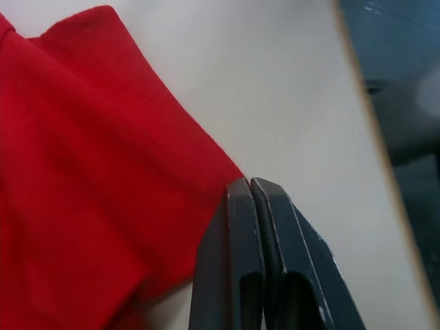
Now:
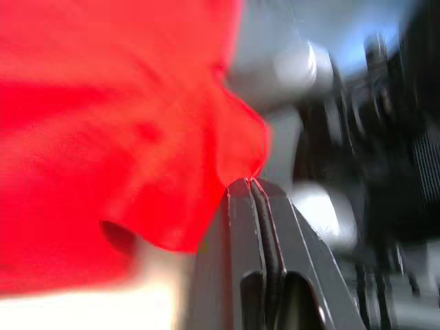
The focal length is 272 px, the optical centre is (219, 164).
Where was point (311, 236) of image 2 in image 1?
on the gripper
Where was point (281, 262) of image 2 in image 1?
on the gripper
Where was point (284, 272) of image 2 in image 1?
on the gripper
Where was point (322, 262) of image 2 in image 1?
on the gripper
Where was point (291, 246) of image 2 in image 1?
on the gripper
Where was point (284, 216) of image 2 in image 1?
on the gripper
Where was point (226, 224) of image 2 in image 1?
on the gripper
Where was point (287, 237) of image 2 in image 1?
on the gripper
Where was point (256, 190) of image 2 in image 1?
on the gripper
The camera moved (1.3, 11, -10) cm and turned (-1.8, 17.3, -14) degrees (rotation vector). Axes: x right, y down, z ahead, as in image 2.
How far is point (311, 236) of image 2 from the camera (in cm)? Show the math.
Match in image 1: it moves with the camera, so can't triangulate
Depth by eye: about 6.8 cm
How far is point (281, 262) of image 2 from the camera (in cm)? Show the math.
Match in image 1: it moves with the camera, so can't triangulate
Depth by eye: about 5.9 cm
